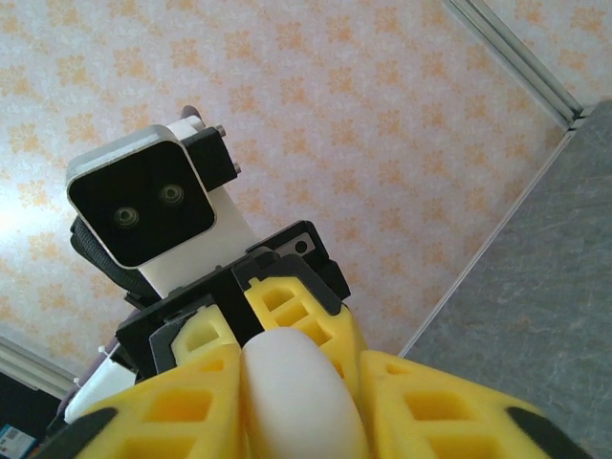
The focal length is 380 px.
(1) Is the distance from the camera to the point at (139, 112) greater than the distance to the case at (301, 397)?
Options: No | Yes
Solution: Yes
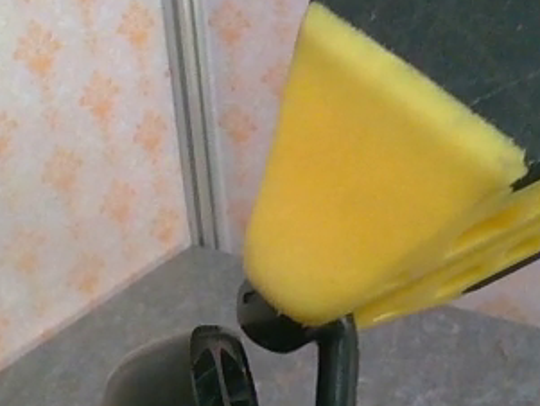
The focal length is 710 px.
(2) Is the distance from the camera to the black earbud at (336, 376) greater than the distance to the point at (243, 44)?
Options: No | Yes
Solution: No
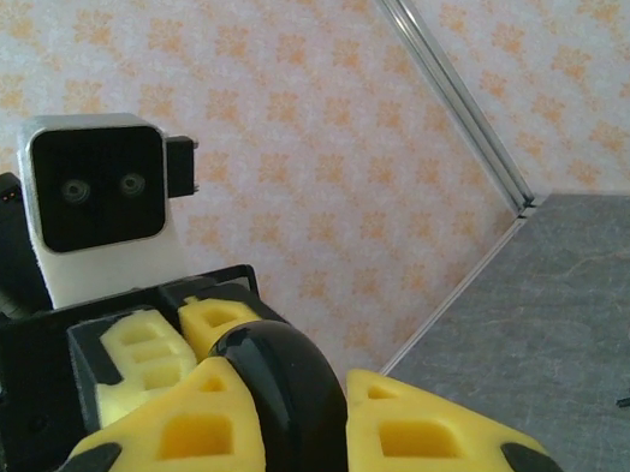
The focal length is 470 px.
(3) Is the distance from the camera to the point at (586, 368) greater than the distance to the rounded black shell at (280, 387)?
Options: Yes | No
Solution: Yes
